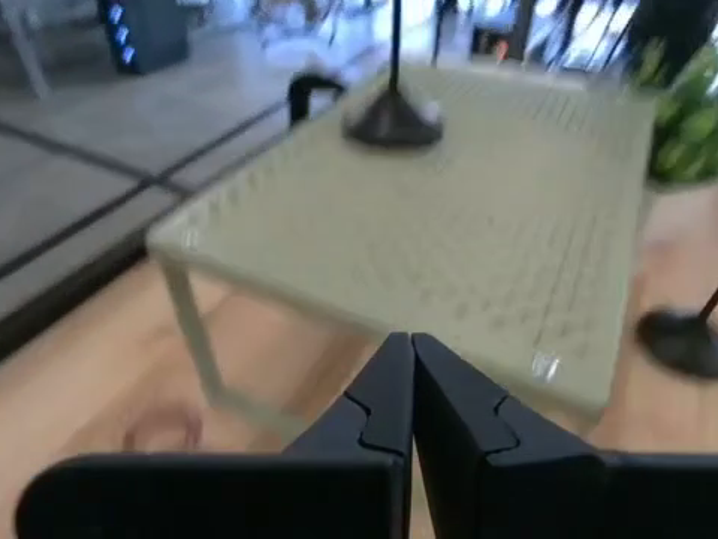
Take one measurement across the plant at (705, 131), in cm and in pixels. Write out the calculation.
Real span: about 9.6 cm
Edges: (692, 59), (714, 179)
Apparent span = sqrt((714 - 692)^2 + (179 - 59)^2) = 122 px
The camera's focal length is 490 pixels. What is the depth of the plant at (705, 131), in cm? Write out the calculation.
Depth = focal length * real span / apparent span = 490 * 9.6 / 122 = 38.6 cm
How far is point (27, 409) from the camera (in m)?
0.328
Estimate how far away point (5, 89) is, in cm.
305.1
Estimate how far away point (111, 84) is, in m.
3.125
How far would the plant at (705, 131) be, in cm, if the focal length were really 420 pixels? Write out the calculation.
Depth = focal length * real span / apparent span = 420 * 9.6 / 122 = 33.0 cm
